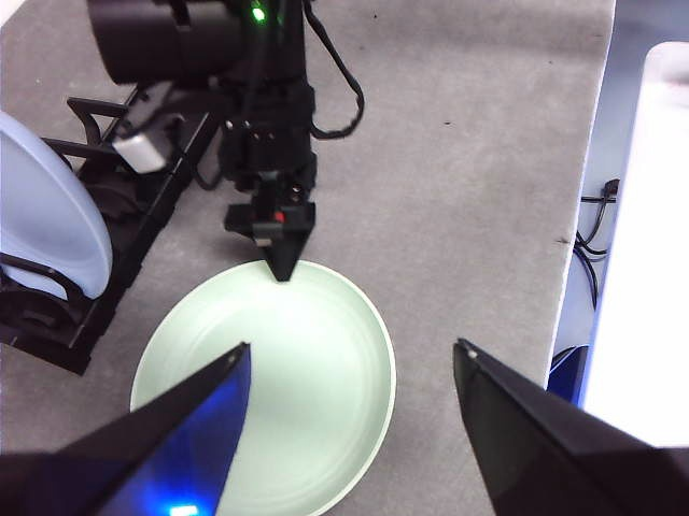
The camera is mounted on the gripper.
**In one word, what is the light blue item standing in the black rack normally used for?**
Serving

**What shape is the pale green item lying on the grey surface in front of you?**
It is round.

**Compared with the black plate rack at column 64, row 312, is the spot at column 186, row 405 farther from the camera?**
No

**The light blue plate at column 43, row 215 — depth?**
Depth: 15.9in.

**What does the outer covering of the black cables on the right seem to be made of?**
Plastic or rubber

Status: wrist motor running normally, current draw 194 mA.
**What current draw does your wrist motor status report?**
194 mA

